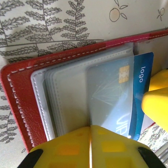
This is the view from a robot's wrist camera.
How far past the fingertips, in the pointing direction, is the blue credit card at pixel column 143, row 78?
Approximately 2.5cm

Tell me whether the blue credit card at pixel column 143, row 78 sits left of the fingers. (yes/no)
No

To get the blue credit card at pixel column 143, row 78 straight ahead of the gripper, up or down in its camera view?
Up

